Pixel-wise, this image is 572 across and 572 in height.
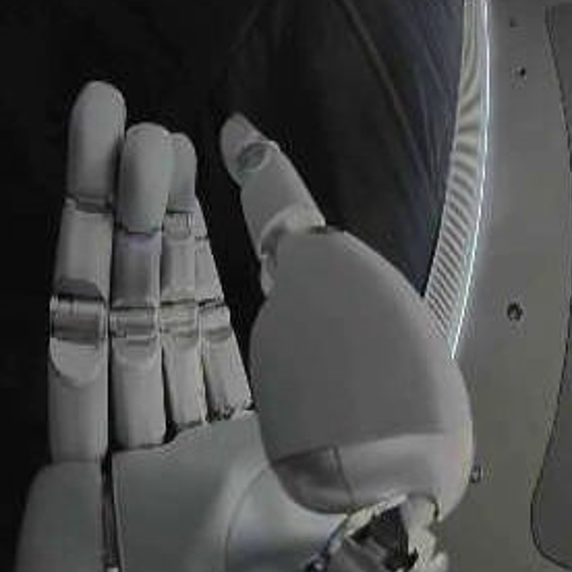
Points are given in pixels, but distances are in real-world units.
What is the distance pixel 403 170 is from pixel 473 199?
0.685 meters

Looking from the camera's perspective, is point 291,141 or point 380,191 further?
point 380,191

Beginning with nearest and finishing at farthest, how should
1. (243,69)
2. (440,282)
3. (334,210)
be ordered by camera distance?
1. (243,69)
2. (334,210)
3. (440,282)

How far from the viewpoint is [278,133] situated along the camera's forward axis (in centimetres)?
67.7

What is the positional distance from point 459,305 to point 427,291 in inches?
7.61

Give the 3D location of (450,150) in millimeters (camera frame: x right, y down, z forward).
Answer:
(1160, -718, 1665)

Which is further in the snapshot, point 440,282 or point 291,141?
point 440,282

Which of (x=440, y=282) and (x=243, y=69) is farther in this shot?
(x=440, y=282)

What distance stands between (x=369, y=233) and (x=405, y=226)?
1.087 feet

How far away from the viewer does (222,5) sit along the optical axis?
0.494 m

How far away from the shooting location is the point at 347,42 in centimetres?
81.5

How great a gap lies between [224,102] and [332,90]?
41.6 cm

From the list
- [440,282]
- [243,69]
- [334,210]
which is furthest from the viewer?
[440,282]

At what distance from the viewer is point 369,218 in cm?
102.8

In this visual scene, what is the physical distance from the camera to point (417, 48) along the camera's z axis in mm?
1204

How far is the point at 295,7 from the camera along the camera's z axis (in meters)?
0.642

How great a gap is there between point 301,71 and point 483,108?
1.704 meters

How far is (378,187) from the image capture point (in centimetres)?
104.6

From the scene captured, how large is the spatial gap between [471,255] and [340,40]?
1.187m

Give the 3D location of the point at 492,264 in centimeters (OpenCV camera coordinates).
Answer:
(114.9, -7.1, 132.7)

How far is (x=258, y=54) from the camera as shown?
1.940ft

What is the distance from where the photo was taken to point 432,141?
140.6cm

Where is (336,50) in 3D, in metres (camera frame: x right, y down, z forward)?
(0.184, -0.615, 0.785)
